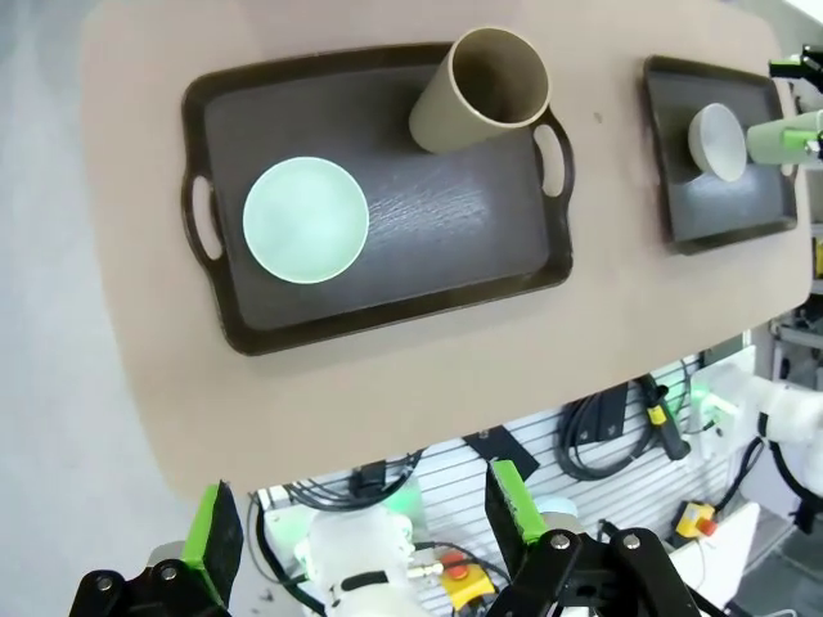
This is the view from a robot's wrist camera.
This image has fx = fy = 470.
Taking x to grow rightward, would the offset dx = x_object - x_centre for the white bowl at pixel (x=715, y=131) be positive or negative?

positive

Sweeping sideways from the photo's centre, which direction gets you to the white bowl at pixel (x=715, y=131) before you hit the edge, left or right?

right

